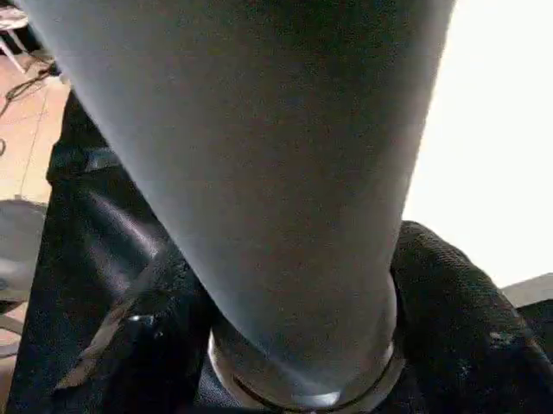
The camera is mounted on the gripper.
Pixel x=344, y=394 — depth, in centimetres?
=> 8.8 centimetres from the camera.
